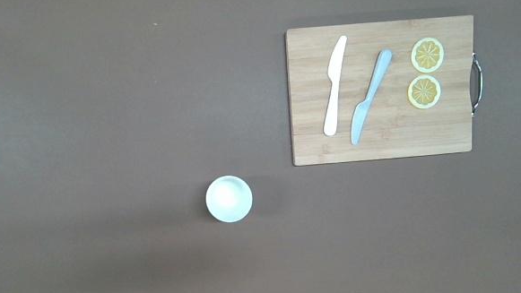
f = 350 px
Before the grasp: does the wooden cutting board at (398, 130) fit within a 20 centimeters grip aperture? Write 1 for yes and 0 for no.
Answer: 0
